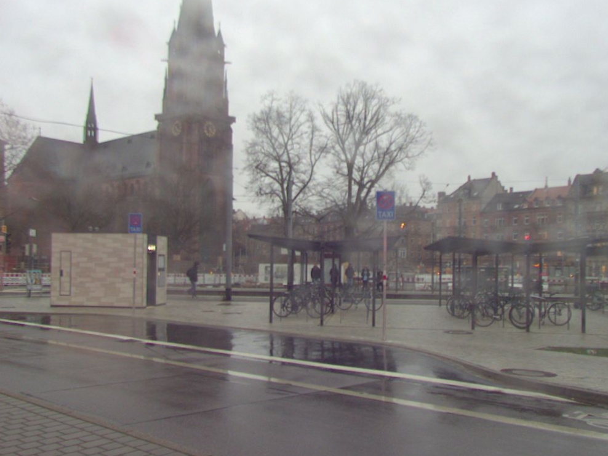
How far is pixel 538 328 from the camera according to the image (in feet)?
58.4

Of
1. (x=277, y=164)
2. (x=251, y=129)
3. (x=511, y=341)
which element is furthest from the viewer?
(x=277, y=164)

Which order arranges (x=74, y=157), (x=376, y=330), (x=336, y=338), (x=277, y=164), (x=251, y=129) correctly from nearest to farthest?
(x=336, y=338), (x=376, y=330), (x=251, y=129), (x=277, y=164), (x=74, y=157)

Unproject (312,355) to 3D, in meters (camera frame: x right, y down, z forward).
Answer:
(0.27, 4.00, 19.70)

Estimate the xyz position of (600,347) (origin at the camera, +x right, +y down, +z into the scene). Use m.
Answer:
(6.96, 2.72, 14.31)

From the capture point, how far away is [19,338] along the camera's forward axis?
1339 centimetres

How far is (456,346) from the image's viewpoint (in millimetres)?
12859

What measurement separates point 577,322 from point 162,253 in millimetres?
15897

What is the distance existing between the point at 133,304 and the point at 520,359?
16.1m

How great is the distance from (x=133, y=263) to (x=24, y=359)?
43.5 ft

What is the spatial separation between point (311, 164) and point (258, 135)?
21.6 feet

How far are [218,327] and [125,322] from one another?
841 centimetres

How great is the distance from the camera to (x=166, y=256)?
25834 millimetres

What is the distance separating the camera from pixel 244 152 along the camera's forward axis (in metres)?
66.8

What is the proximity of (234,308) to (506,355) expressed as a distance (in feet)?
48.5

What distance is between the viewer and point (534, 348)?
13.5 m

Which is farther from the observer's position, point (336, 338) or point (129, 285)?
point (129, 285)

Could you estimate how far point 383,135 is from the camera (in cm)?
6340

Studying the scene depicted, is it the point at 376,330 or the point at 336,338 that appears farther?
the point at 376,330

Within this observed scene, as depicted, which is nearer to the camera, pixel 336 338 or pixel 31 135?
pixel 336 338

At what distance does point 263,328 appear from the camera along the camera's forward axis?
16.0 meters

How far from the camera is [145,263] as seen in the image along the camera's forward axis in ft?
77.1

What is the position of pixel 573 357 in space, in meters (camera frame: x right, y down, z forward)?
(5.16, 2.41, 11.68)
